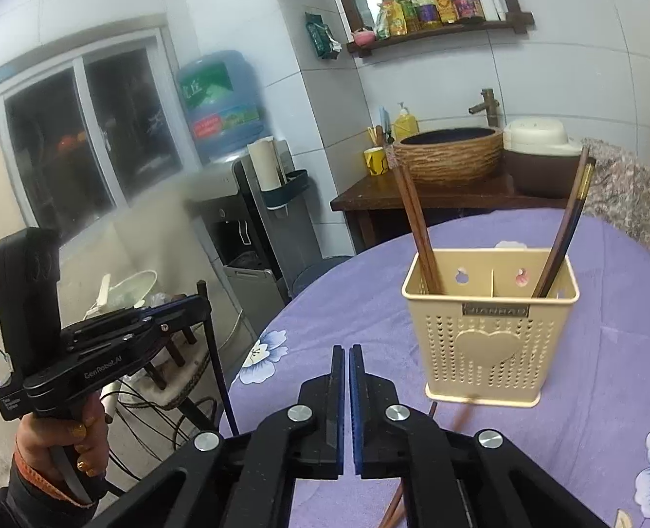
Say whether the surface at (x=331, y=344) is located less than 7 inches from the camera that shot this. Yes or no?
No
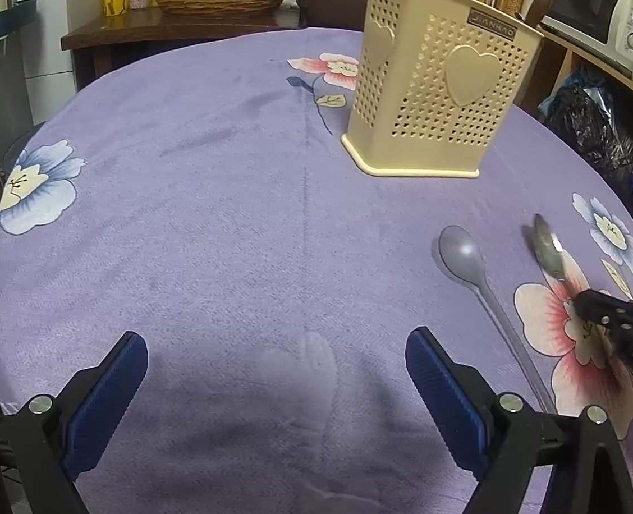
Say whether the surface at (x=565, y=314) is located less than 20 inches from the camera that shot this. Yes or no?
Yes
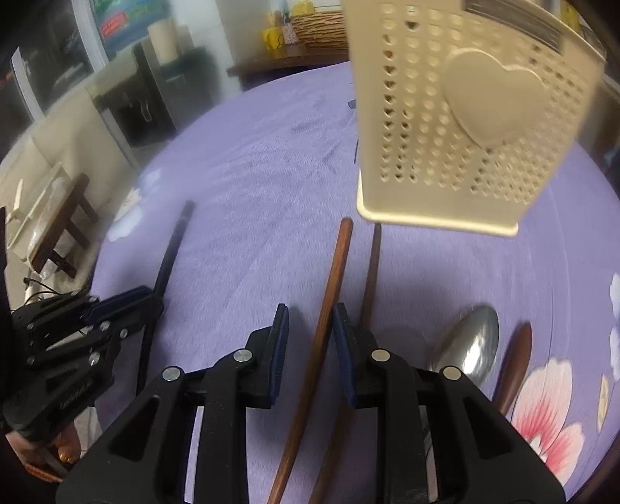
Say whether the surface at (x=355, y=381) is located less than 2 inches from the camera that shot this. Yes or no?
No
